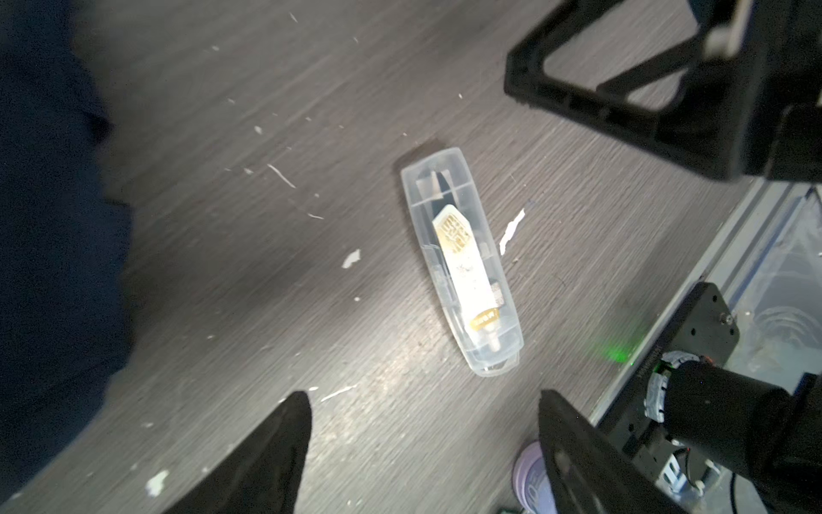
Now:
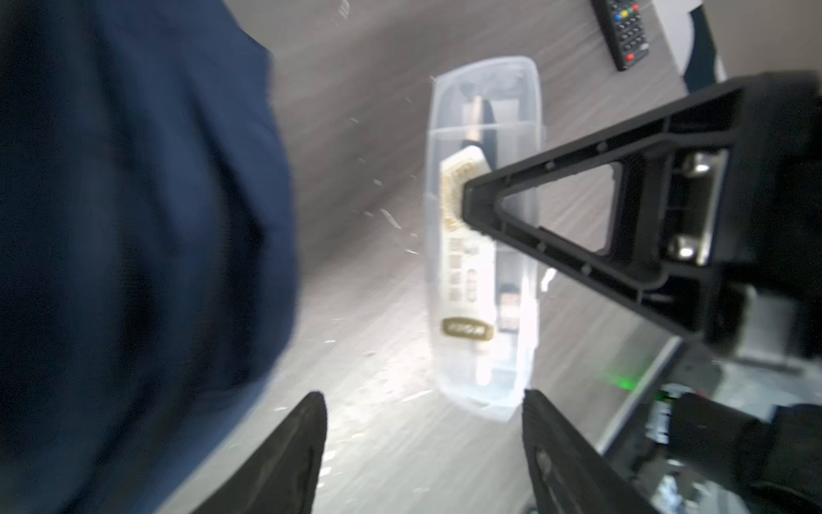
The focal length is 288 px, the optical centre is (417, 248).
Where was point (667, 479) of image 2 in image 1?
[672, 460]
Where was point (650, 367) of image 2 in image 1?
[647, 335]
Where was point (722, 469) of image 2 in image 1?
[733, 449]
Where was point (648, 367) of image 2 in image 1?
[645, 335]
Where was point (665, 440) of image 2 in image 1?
[662, 418]
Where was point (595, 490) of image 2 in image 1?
on the gripper
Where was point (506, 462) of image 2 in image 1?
[465, 460]
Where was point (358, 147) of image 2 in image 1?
[228, 86]
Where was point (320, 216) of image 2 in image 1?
[182, 180]
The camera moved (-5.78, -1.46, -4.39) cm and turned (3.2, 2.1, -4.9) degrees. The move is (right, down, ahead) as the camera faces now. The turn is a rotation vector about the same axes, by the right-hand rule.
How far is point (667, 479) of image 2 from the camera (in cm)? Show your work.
In image 1: (672, 460)
Lens distortion: small, but non-square pixels can throw off triangulation
Estimated depth ≈ 28.7 cm
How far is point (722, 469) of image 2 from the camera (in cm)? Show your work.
In image 1: (733, 449)
Lens distortion: small, but non-square pixels can throw off triangulation
Estimated depth ≈ 22.4 cm
